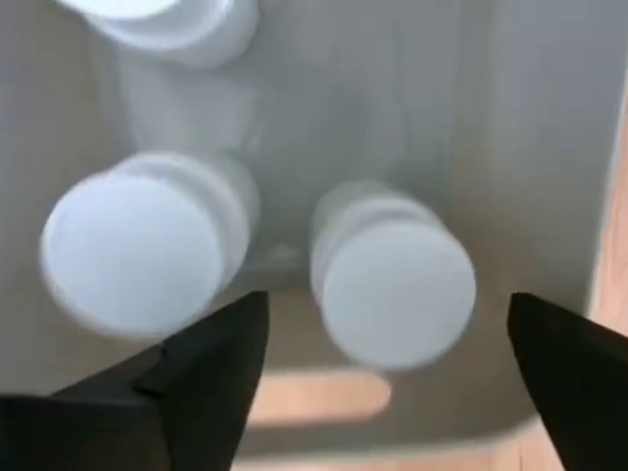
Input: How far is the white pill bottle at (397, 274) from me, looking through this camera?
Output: approximately 9.4 cm
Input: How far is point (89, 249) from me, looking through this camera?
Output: approximately 9.4 cm
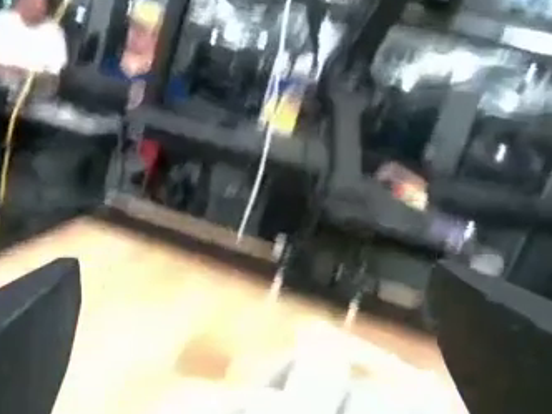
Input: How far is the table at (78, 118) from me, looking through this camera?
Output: approximately 211.4 cm
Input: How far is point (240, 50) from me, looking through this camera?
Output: approximately 289.8 cm
